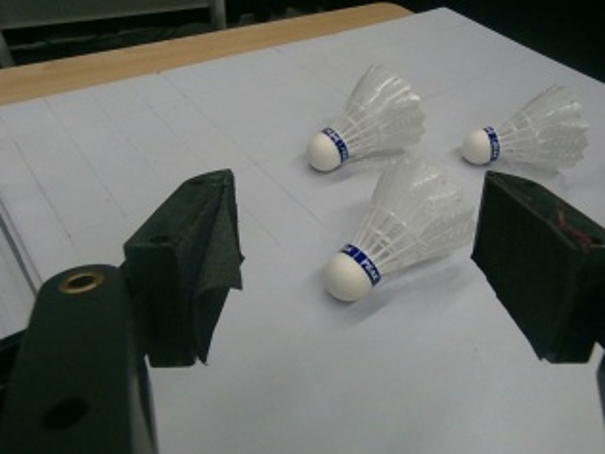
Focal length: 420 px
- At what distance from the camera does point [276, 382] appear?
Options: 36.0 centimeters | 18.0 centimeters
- 18.0 centimeters
